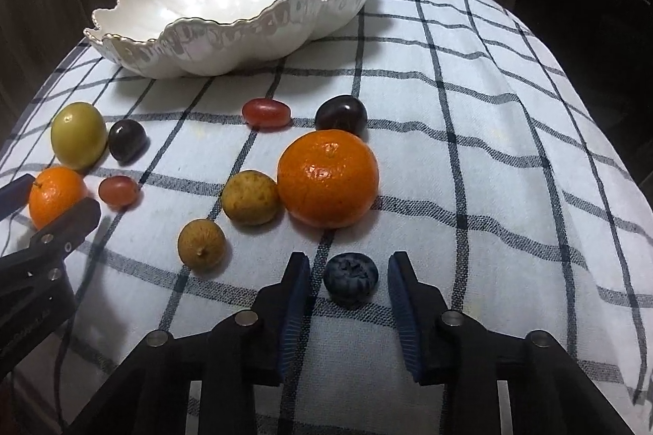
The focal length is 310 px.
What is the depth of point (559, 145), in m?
0.162
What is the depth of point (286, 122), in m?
0.175
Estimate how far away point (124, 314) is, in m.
0.107
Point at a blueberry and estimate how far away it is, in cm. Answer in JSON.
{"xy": [349, 277], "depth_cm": 11.1}
